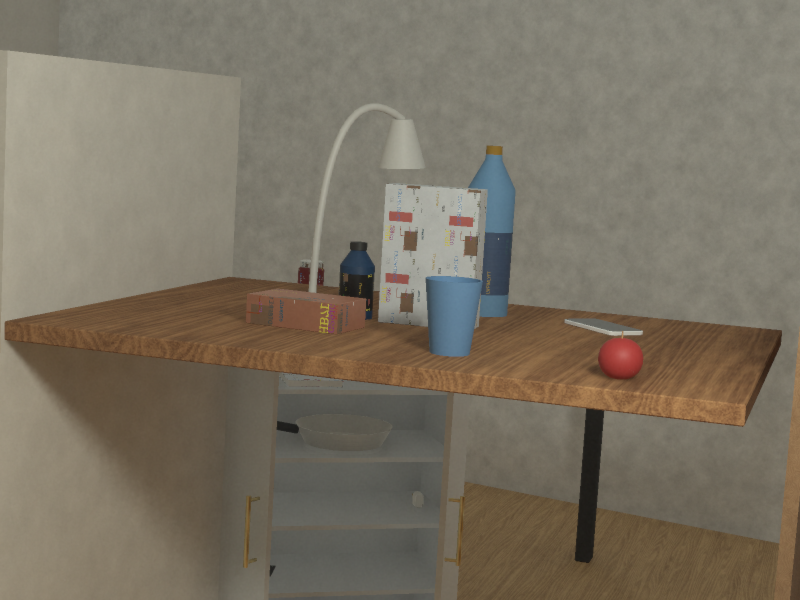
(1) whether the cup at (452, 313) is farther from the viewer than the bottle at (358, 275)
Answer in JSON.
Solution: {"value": false}
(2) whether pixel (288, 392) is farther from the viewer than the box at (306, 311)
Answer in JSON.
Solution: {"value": true}
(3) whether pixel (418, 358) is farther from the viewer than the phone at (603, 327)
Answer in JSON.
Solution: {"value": false}
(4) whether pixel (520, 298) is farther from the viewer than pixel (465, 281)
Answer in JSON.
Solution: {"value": true}
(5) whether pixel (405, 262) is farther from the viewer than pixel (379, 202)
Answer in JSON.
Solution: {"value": false}
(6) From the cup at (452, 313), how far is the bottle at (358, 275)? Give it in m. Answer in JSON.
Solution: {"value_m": 0.38}
